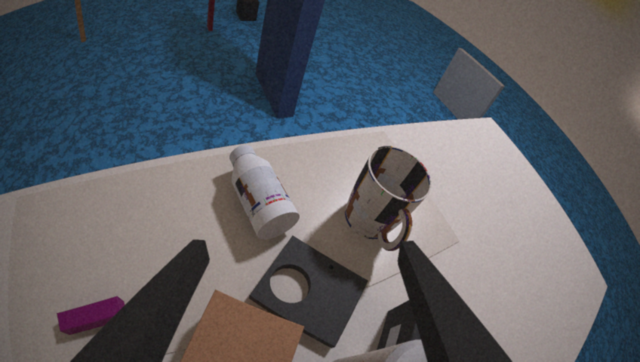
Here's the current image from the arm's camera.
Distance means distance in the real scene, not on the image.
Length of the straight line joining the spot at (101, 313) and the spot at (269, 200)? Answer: ~19.4 centimetres
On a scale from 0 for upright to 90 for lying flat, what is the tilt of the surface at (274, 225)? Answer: ~0 deg
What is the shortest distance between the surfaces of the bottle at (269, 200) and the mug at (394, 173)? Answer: ~6.0 centimetres
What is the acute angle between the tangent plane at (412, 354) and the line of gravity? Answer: ~90 deg
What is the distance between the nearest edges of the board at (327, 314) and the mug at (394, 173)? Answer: ~3.7 centimetres
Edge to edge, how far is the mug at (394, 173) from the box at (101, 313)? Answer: ~25.4 centimetres
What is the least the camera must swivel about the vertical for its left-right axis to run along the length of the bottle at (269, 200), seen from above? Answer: ~59 deg
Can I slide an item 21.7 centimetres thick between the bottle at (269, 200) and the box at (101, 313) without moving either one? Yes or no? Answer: no
